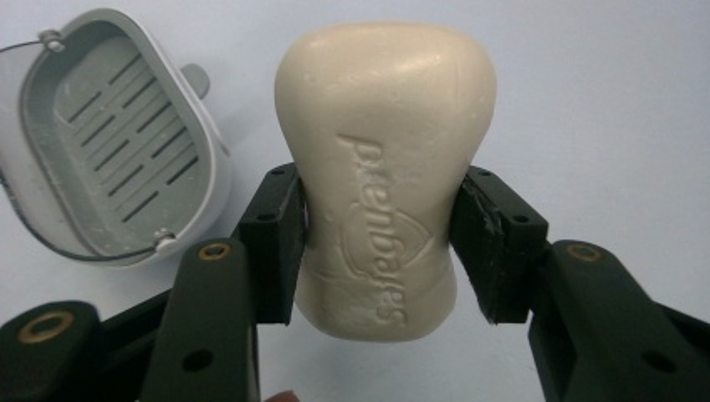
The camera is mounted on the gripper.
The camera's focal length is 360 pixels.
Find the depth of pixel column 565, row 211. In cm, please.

Its depth is about 20.6 centimeters.

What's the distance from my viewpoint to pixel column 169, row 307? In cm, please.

I'd estimate 5.9 centimeters.

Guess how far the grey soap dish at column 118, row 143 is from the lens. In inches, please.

7.2 inches, roughly.

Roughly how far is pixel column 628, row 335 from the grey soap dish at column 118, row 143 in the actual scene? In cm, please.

Roughly 21.3 centimeters.

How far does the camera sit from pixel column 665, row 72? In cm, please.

It's roughly 22.7 centimeters from the lens.

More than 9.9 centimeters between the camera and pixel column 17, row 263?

Yes

